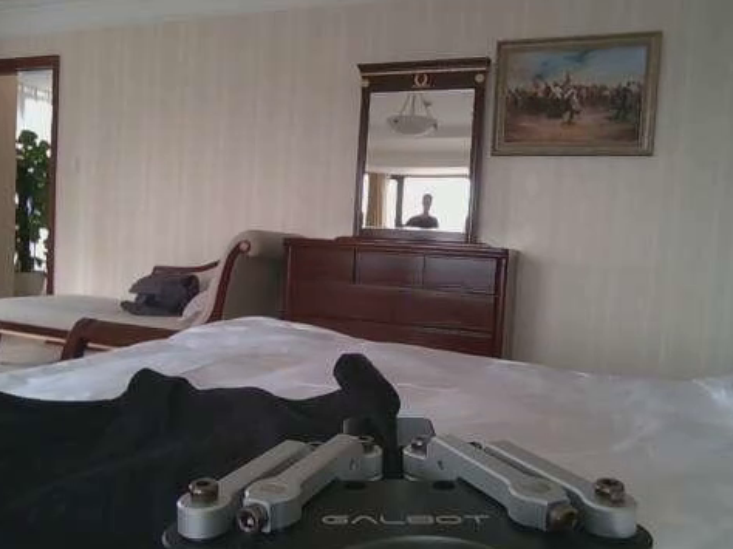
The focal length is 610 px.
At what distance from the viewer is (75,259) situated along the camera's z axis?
430.7 cm

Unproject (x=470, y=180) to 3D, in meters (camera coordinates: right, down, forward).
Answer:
(0.567, -0.513, 3.326)

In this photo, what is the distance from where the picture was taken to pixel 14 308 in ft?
11.702

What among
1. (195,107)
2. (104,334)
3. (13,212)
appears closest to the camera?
(104,334)

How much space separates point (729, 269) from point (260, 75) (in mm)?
2837

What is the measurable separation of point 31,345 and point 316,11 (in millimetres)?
2752

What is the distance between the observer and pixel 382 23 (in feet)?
11.525

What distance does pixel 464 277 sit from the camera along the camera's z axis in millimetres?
2899

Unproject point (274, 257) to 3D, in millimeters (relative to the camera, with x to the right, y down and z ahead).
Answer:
(-489, -89, 3209)

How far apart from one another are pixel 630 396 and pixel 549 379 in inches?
6.17

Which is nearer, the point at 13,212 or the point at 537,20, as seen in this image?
the point at 537,20

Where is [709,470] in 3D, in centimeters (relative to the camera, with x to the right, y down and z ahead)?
(39.4, 22.6, 69.3)

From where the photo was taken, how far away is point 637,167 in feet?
10.152

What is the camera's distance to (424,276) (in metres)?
2.966

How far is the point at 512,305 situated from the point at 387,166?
1.065 m

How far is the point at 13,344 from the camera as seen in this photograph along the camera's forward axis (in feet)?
12.229

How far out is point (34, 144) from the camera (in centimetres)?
467.1

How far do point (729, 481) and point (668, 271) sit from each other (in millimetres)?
2648

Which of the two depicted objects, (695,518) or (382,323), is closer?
(695,518)

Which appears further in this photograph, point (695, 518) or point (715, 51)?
point (715, 51)

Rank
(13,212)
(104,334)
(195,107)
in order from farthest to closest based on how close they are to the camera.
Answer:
(13,212) → (195,107) → (104,334)

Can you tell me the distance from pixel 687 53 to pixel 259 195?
8.075 ft

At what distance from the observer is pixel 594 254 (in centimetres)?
317.0
